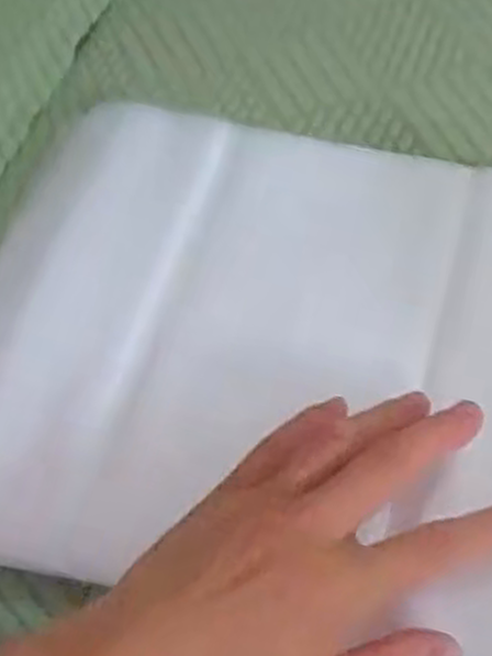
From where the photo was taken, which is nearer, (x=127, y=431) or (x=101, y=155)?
(x=127, y=431)

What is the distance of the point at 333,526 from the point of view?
0.332m

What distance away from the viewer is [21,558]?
411 mm

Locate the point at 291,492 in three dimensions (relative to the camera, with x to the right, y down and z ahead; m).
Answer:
(0.018, 0.064, 0.345)

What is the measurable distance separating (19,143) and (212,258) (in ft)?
0.534

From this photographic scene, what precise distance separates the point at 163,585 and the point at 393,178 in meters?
0.253

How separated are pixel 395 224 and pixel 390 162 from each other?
1.74 inches

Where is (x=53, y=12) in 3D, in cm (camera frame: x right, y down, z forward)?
(-12.3, -20.5, 59.0)

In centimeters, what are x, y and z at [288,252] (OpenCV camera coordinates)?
(2.3, -4.0, 46.4)

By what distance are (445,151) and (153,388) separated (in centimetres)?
20.8

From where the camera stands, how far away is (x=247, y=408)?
439 mm

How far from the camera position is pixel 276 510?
0.341 m

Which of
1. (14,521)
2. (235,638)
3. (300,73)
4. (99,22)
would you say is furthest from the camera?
(99,22)

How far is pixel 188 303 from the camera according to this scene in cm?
45.4

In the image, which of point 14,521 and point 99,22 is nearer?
point 14,521

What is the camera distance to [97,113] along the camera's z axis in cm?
53.6

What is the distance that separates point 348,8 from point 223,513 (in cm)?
34.5

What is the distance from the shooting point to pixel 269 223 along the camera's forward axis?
0.471m

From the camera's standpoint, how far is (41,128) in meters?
0.549

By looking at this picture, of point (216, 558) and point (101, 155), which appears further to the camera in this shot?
point (101, 155)

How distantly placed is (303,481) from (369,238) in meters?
0.163

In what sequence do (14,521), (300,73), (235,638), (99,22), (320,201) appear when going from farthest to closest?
1. (99,22)
2. (300,73)
3. (320,201)
4. (14,521)
5. (235,638)

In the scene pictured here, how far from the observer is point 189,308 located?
1.487ft
